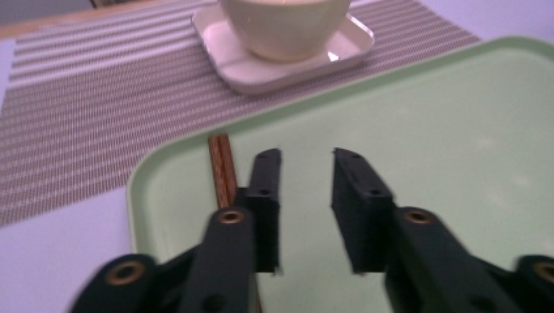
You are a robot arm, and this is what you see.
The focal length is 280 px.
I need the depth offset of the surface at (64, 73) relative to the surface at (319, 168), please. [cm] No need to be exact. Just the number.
8
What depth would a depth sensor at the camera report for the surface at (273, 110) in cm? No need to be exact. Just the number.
21
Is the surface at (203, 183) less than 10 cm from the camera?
No.
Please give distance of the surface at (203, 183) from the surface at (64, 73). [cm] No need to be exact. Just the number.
20
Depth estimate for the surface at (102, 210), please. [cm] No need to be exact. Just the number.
17
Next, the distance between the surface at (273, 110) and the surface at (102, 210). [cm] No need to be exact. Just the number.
13
